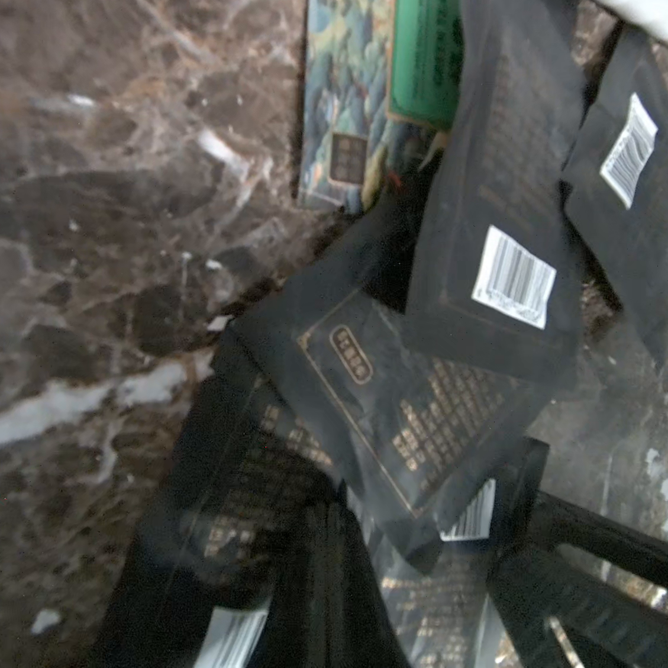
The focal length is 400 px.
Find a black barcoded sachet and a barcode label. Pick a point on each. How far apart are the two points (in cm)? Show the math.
Black barcoded sachet: pixel (633, 173), depth ≈ 12.5 cm
Barcode label: pixel (515, 281), depth ≈ 9.6 cm
Difference in the image plane ≈ 6.1 cm
Depth difference = 12.5 - 9.6 = 2.9 cm
Distance = √(difference in the image plane² + depth difference²) = √(6.1² + 2.9²) = 6.8 cm
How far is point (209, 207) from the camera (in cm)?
7.9
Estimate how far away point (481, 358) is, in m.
0.091
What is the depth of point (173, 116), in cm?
7.5
